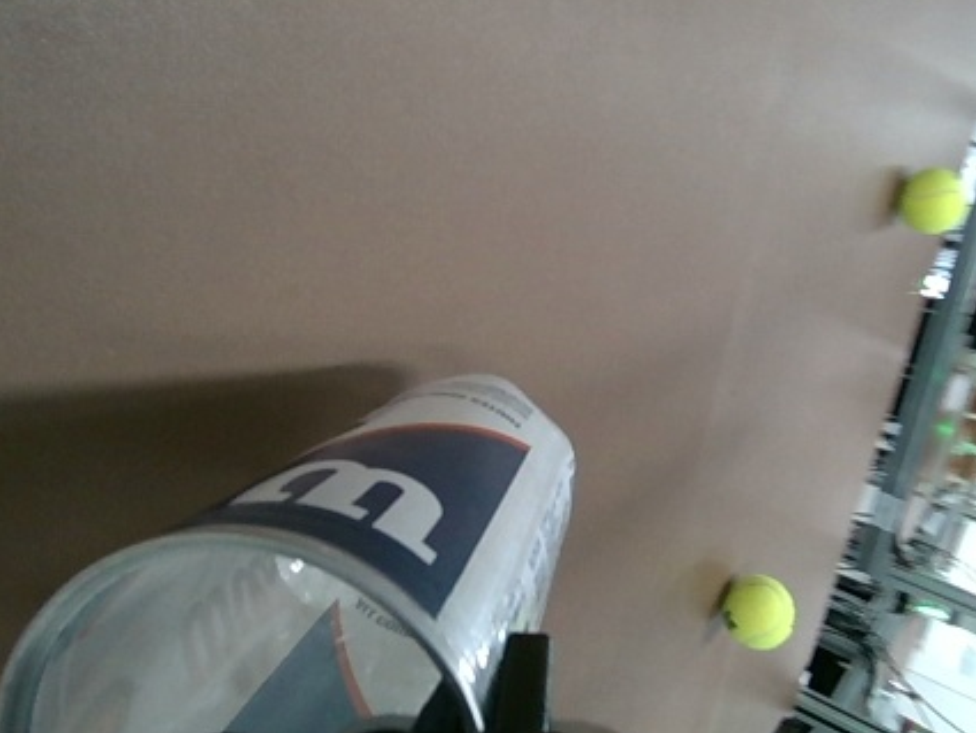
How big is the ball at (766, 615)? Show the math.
True size ≈ 6.3 cm
Endpoints: (727, 595), (790, 627)
Apparent size = √((790 − 727)² + (627 − 595)²) = 71 px
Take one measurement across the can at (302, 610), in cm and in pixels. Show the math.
True size ≈ 7.2 cm
Endpoints: (68, 585), (509, 633)
Apparent size = √((509 − 68)² + (633 − 585)²) = 444 px
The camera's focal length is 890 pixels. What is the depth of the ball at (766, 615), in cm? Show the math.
Distance from the camera = focal length × true size / apparent size = 890 × 6.3 / 71 = 79.0 cm
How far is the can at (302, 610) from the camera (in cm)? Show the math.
Distance from the camera = focal length × true size / apparent size = 890 × 7.2 / 444 = 14.4 cm
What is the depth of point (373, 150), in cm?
27.8
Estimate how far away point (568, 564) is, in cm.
50.7
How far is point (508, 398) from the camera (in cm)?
25.5
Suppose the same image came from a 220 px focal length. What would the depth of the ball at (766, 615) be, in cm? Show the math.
Distance from the camera = focal length × true size / apparent size = 220 × 6.3 / 71 = 19.5 cm
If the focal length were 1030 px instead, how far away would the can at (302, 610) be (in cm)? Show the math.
Distance from the camera = focal length × true size / apparent size = 1030 × 7.2 / 444 = 16.7 cm
